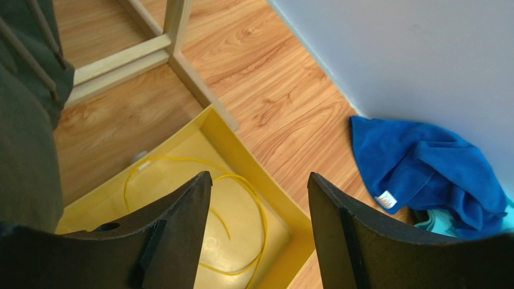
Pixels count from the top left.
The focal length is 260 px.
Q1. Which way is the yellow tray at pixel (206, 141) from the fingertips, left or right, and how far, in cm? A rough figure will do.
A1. 7 to the left

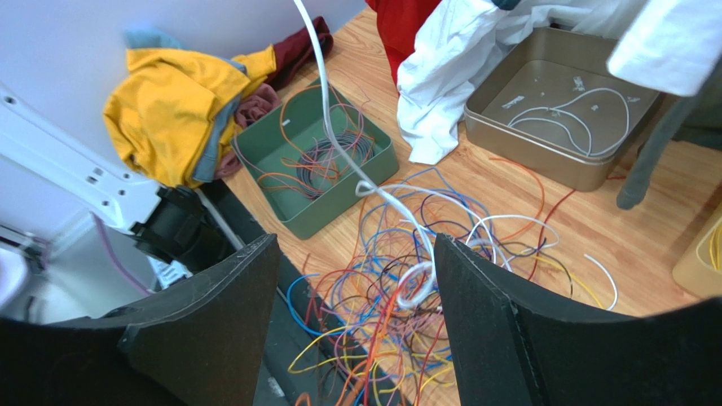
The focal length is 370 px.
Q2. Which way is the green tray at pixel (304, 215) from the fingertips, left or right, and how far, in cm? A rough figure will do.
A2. 7 to the left

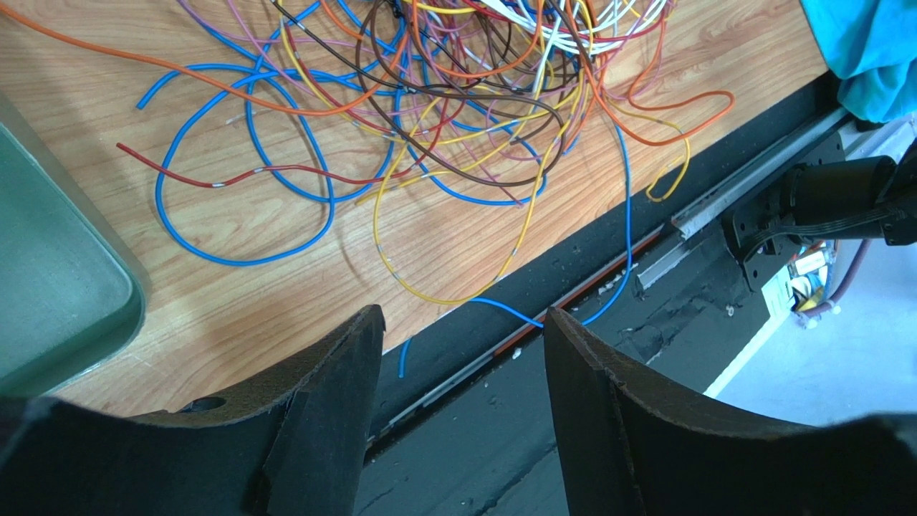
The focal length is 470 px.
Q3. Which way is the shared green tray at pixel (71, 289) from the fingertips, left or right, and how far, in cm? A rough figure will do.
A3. 13 to the left

